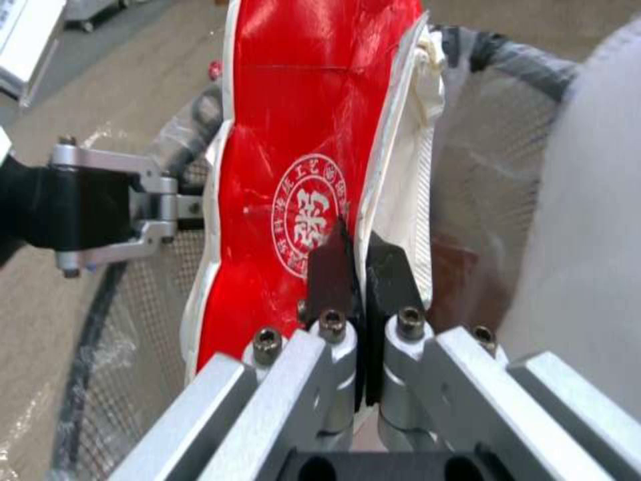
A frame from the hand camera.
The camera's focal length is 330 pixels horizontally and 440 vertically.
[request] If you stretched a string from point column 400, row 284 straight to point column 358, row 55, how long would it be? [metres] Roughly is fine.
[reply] Looks like 0.07 metres.
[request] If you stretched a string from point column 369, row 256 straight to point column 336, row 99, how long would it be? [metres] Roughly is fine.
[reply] Looks like 0.06 metres.
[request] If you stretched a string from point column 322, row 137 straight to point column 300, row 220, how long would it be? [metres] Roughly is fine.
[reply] Looks like 0.03 metres.
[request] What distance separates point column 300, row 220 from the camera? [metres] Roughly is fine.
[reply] It's roughly 0.14 metres from the lens.
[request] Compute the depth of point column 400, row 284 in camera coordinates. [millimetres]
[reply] 96 millimetres from the camera.
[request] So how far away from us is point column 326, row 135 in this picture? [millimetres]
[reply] Approximately 137 millimetres.
